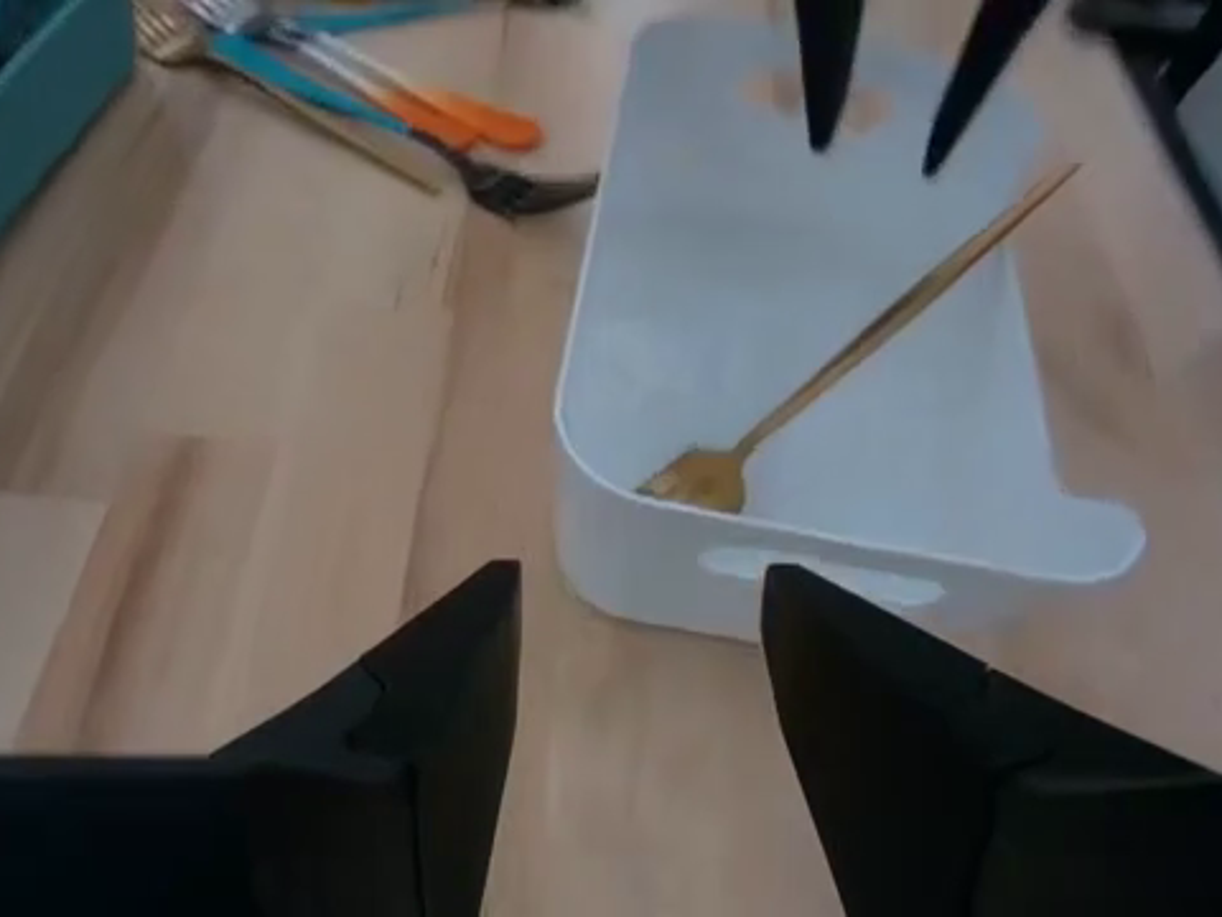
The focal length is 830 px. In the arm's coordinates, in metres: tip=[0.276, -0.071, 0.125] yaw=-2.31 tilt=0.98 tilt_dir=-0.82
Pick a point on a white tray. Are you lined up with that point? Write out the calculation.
White tray: pixel (765, 240)
Where the gripper would land, going straight down: (558, 836)
Gap right in the image ≈ 0.076 m
Gap up in the image ≈ 0.217 m
Image right, in the arm's axes = (cos(yaw), sin(yaw)) = (cos(-2.31), sin(-2.31)) = (-0.674, -0.739)
Image up, in the arm's axes = (-sin(yaw), cos(yaw)) = (0.739, -0.674)
Move = gap right × image right + gap up × image up = 0.076 × (-0.674, -0.739) + 0.217 × (0.739, -0.674) = (0.109, -0.202) m
New position = tip + move = (0.276, -0.071) + (0.109, -0.202) = (0.385, -0.273) m
Distance to move = √(0.109² + (-0.202)²) = 0.230 m
Lined up (within 0.02 m)? 0.230 ≥ 0.02, so no
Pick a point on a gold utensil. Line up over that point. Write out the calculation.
Gold utensil: pixel (703, 480)
Where the gripper would land, going straight down: (558, 836)
Gap right in the image ≈ 0.045 m
Gap up in the image ≈ 0.108 m
Image right, in the arm's axes = (cos(yaw), sin(yaw)) = (cos(-2.31), sin(-2.31)) = (-0.674, -0.739)
Image up, in the arm's axes = (-sin(yaw), cos(yaw)) = (0.739, -0.674)
Move = gap right × image right + gap up × image up = 0.045 × (-0.674, -0.739) + 0.108 × (0.739, -0.674) = (0.049, -0.106) m
New position = tip + move = (0.276, -0.071) + (0.049, -0.106) = (0.325, -0.177) m
Distance to move = √(0.049² + (-0.106)²) = 0.117 m
Already lined up (within 0.02 m)? 0.117 ≥ 0.02, so no
